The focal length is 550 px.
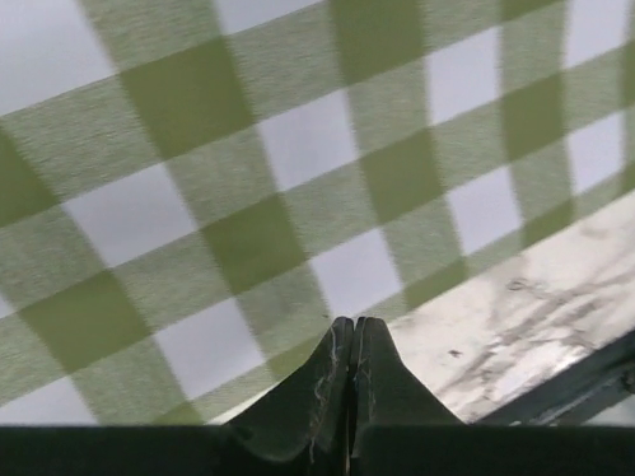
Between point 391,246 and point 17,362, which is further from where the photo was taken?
point 391,246

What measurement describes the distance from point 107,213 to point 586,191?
0.162m

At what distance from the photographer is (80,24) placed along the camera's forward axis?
11.7cm

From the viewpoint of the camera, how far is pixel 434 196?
0.178 meters

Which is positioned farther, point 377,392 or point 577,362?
point 577,362

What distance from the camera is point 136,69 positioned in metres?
0.127

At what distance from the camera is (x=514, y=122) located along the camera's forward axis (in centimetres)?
17.7

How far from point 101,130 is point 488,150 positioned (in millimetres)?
115

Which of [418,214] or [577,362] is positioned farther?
[577,362]

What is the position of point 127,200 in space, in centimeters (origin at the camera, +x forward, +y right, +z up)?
(14.5, -4.7, 0.9)

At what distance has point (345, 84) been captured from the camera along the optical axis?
14.8 centimetres

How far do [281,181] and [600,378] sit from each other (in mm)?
341

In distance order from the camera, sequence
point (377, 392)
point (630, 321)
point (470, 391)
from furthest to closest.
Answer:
point (630, 321) > point (470, 391) > point (377, 392)

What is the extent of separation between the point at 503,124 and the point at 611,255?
0.476 feet

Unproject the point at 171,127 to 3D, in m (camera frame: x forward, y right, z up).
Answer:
(0.137, -0.034, 0.026)

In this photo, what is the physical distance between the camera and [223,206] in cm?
15.7

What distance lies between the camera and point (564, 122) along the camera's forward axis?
18.3 cm

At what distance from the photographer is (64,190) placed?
0.451 ft

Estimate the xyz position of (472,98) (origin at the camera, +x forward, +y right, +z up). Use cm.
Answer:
(16.6, 4.8, 4.3)

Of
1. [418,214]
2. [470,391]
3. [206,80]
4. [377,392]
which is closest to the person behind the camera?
[377,392]

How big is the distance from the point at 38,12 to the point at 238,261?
79mm

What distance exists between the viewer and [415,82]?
6.12 inches

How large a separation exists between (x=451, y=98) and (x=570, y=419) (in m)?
0.340
